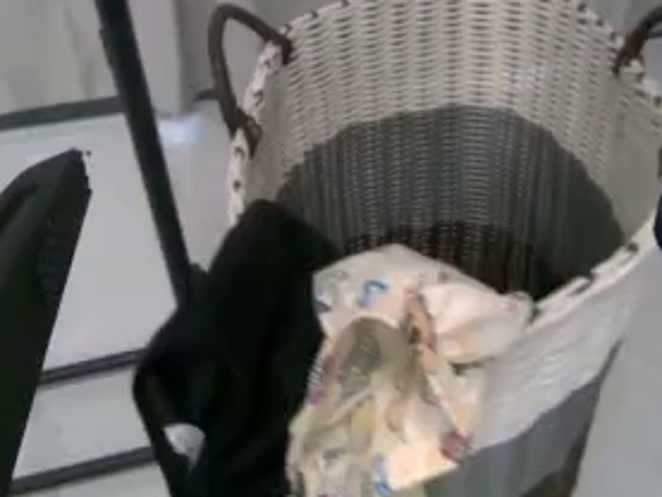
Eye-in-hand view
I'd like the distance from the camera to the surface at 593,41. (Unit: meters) 0.702 meters
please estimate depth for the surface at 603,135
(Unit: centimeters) 71.7 centimeters
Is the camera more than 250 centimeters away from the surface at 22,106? no
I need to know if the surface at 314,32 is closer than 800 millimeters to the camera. yes
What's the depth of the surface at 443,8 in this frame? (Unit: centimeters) 72.9 centimeters
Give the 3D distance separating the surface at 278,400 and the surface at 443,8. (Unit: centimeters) 47.2 centimeters
